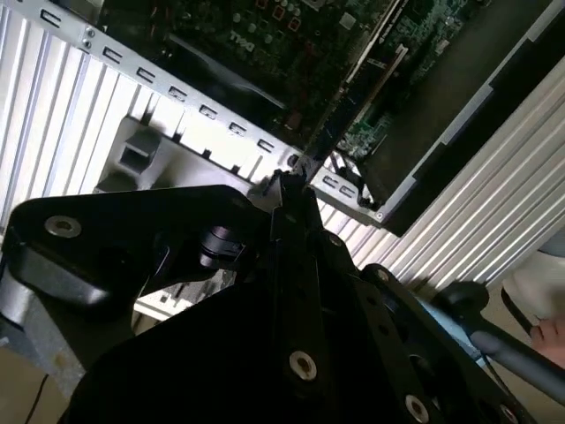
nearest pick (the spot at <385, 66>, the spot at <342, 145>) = the spot at <385, 66>
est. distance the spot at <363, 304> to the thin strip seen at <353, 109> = 9.0 cm
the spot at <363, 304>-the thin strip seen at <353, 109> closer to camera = the spot at <363, 304>
